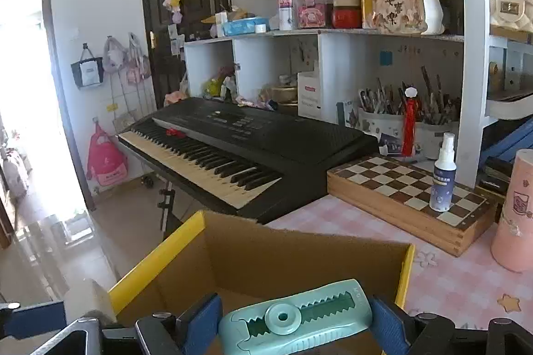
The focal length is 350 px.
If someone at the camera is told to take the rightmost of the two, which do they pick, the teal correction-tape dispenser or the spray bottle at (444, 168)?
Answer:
the spray bottle
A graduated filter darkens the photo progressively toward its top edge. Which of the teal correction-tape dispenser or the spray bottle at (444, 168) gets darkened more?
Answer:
the spray bottle
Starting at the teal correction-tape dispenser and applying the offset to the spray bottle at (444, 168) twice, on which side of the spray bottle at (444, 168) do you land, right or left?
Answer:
right
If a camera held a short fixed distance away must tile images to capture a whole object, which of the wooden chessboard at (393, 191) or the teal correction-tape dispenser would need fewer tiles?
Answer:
the teal correction-tape dispenser
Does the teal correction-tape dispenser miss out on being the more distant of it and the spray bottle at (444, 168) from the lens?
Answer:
yes
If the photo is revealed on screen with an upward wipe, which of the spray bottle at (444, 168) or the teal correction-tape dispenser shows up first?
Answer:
the teal correction-tape dispenser
